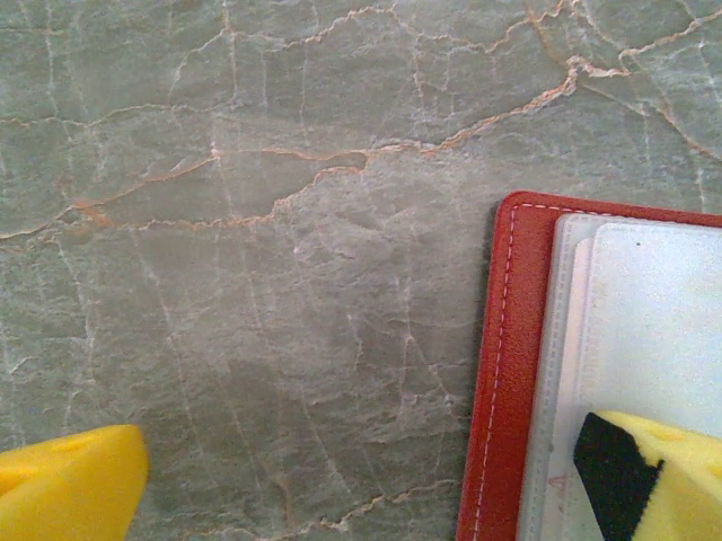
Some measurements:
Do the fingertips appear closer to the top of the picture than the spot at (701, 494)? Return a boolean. True.
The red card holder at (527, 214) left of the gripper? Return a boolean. false
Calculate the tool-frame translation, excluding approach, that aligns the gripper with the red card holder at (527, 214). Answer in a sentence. To line the gripper up with the red card holder at (527, 214) in its own frame, it should move 3.9 centimeters right and 3.9 centimeters up.
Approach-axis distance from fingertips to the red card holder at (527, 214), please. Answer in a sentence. In the pointing direction, the distance still to close between the jaws and the red card holder at (527, 214) is 3.0 centimeters.
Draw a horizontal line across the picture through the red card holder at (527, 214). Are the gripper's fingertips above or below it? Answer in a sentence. The gripper's fingertips appear below the red card holder at (527, 214) in the picture.
